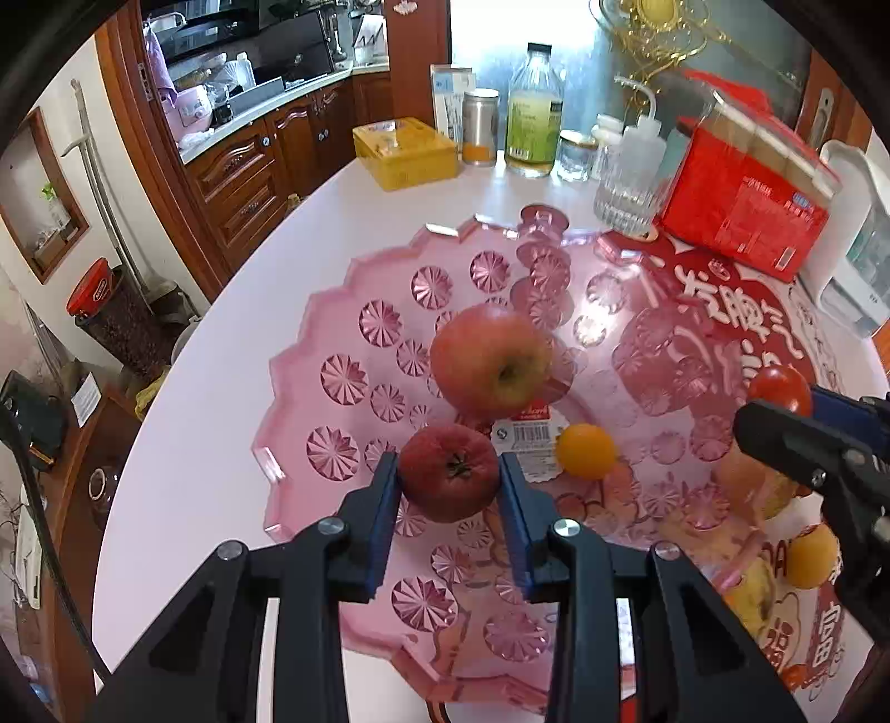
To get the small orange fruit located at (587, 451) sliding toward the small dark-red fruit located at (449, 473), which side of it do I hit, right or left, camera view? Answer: right
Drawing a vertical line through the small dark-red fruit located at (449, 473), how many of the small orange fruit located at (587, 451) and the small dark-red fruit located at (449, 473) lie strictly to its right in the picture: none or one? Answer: one
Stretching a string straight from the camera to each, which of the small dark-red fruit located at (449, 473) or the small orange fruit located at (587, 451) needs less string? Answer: the small dark-red fruit
